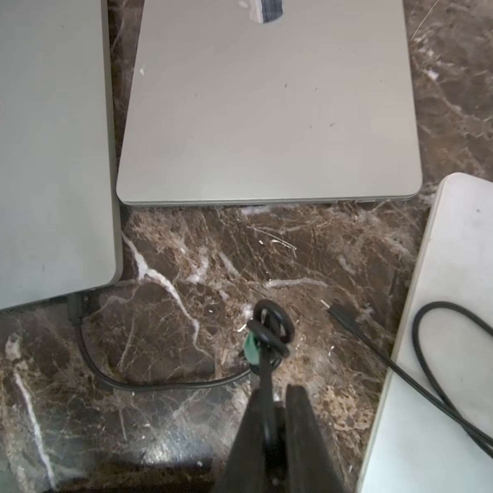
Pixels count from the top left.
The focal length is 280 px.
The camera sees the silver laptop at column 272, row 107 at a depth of 20.1 cm.
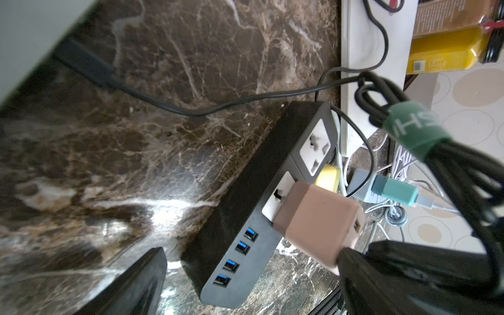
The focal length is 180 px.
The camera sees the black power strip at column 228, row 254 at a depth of 10.9 cm.
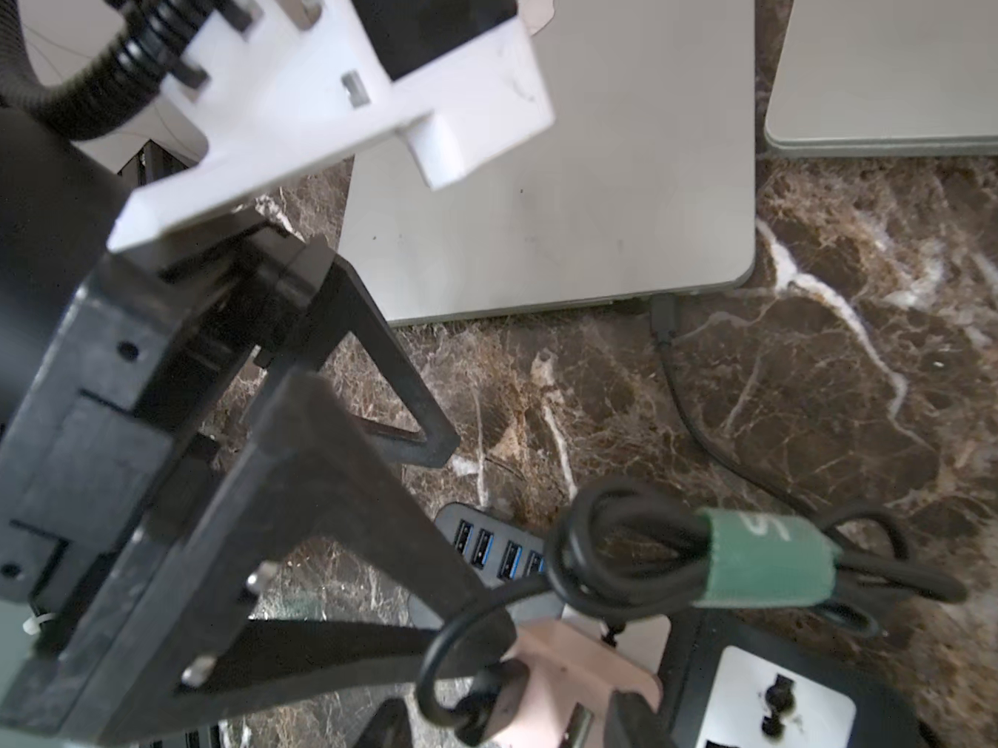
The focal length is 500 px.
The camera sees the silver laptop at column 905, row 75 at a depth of 17.5 cm.
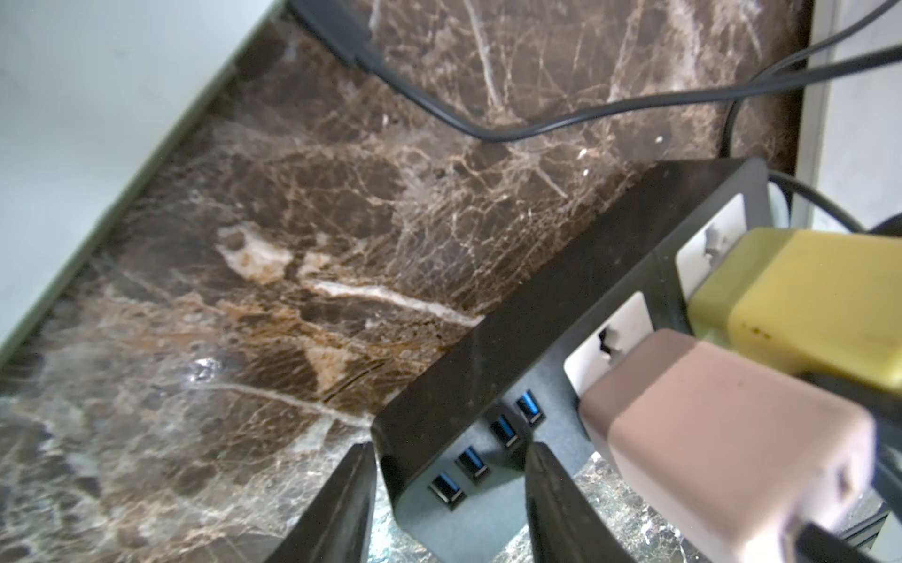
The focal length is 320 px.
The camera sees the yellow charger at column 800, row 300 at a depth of 8.7 cm.
